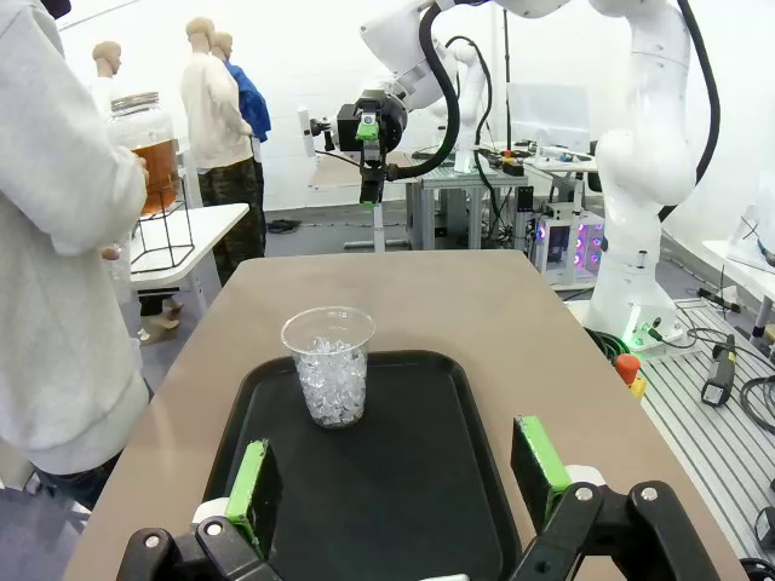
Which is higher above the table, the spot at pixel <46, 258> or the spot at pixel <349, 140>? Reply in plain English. The spot at pixel <349, 140> is higher.
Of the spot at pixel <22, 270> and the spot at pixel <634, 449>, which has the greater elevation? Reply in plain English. It's the spot at pixel <22, 270>.
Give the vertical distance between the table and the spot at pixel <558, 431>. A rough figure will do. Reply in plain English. Its height is 0 in.
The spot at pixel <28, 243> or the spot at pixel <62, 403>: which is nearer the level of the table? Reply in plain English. It's the spot at pixel <62, 403>.
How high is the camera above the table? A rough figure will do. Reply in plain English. It's 13 in up.
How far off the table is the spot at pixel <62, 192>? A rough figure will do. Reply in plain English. Its height is 11 in.
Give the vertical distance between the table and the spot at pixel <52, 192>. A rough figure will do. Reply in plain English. Its height is 11 in.
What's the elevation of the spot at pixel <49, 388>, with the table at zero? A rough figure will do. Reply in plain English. Its height is 3 in.
